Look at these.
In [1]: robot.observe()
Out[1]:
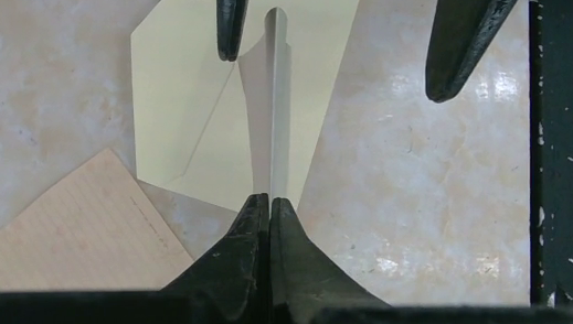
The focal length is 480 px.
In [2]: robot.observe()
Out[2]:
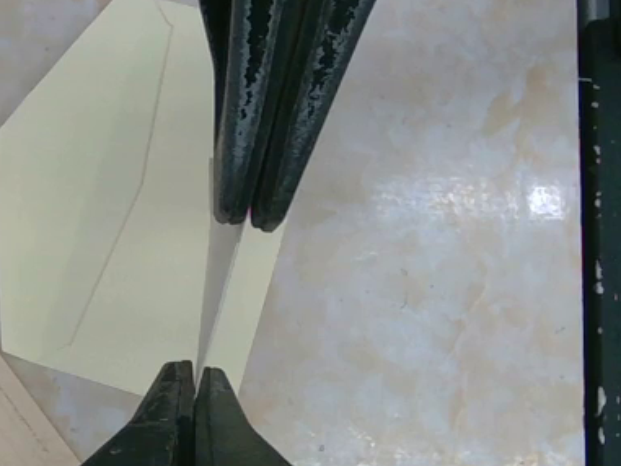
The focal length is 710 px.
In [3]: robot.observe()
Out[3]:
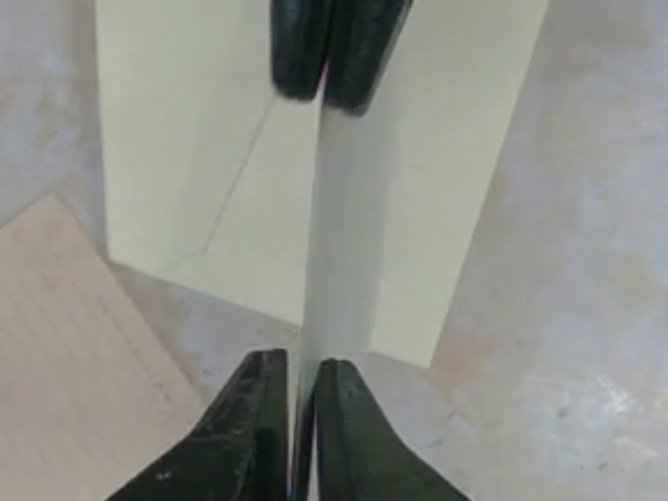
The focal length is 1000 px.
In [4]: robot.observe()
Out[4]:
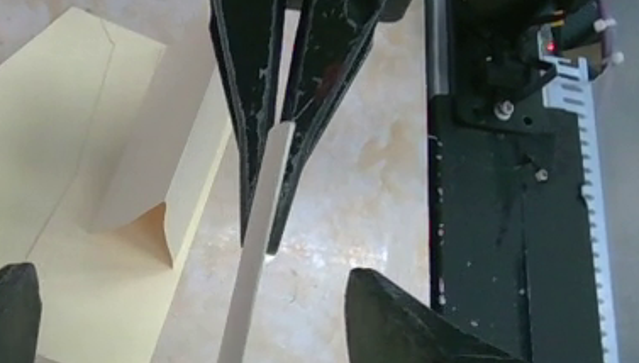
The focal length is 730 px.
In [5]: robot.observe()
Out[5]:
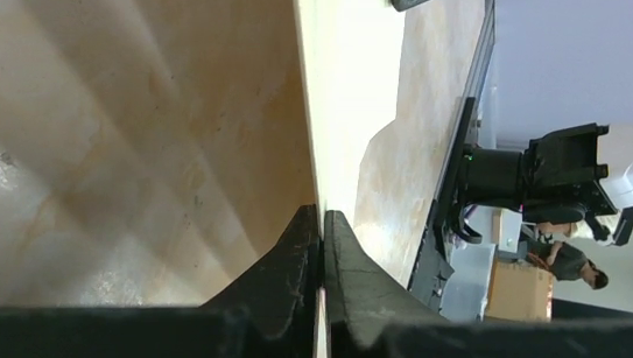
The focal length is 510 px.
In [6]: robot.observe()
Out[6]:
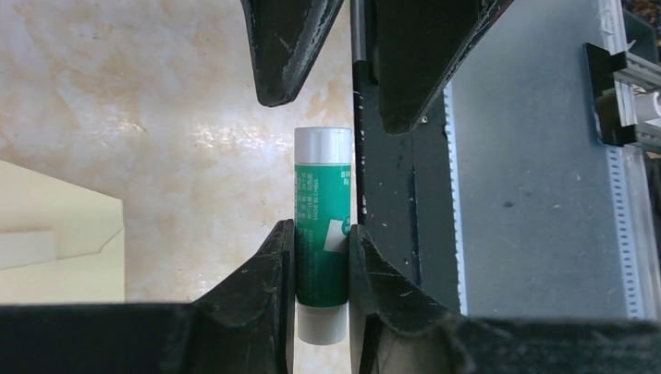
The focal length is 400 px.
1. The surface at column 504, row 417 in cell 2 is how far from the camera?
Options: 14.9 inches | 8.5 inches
14.9 inches
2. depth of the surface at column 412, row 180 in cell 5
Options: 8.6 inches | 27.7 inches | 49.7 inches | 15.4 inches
15.4 inches
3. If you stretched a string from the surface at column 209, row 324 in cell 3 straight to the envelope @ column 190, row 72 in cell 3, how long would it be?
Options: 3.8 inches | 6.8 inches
3.8 inches
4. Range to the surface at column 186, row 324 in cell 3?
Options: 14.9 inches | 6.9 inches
14.9 inches
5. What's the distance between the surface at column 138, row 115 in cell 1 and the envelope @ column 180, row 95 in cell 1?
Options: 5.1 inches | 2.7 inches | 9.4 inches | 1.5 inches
1.5 inches
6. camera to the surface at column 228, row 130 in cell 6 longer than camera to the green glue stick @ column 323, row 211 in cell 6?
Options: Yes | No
Yes
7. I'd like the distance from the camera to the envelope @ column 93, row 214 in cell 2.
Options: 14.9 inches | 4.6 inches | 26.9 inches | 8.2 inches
14.9 inches
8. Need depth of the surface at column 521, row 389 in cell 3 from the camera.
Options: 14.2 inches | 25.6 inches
14.2 inches
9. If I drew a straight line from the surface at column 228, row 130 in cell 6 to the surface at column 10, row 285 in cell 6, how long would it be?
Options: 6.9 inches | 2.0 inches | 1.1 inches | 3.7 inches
6.9 inches
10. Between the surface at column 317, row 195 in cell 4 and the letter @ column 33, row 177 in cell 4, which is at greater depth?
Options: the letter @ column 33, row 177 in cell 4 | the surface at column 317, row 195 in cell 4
the surface at column 317, row 195 in cell 4
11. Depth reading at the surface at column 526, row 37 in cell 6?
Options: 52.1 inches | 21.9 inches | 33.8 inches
21.9 inches
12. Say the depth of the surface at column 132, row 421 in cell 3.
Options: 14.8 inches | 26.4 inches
14.8 inches
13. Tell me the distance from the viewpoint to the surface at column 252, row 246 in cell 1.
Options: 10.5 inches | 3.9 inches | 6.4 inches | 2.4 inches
3.9 inches
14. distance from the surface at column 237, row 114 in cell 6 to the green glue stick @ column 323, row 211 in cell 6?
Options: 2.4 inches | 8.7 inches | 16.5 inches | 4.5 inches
8.7 inches
